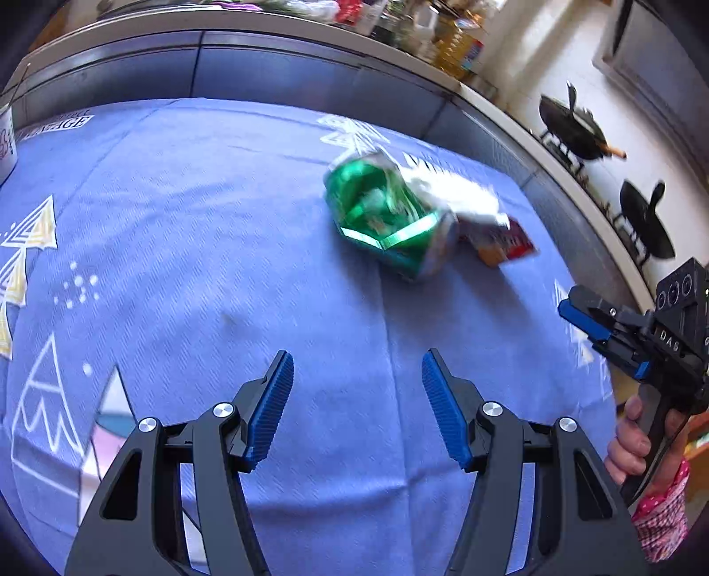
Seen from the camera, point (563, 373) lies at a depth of 9.4 inches.
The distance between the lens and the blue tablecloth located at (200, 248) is 5.9 inches.
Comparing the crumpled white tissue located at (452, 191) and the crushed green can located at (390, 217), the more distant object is the crumpled white tissue.
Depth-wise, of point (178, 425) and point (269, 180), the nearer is point (178, 425).
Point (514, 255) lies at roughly 9.6 inches from the camera.
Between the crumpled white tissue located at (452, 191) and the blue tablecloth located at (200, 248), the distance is 8.3 inches.
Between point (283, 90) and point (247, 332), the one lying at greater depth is point (283, 90).
